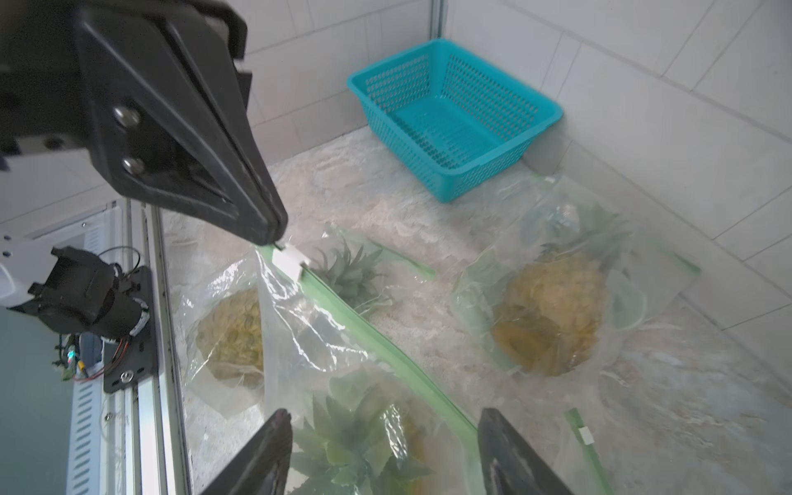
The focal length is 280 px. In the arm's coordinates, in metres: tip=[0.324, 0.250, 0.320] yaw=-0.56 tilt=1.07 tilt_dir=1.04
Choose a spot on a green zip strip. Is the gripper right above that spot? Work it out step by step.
Green zip strip: at (314, 287)
Where the gripper would land: (396, 456)
Gap right in the image ≈ -0.033 m
Gap up in the image ≈ 0.050 m
Image right, in the arm's axes = (cos(yaw), sin(yaw)) = (cos(-0.56), sin(-0.56)) = (0.847, -0.531)
Image up, in the arm's axes = (-sin(yaw), cos(yaw)) = (0.531, 0.847)
Move = gap right × image right + gap up × image up = -0.033 × (0.847, -0.531) + 0.050 × (0.531, 0.847) = (-0.001, 0.060) m
Goal = tip + move = (0.324, 0.250) + (-0.001, 0.060) = (0.323, 0.310) m
Distance to move = √((-0.001)² + 0.060²) = 0.060 m
Lined up (within 0.02 m)? 0.060 ≥ 0.02, so no
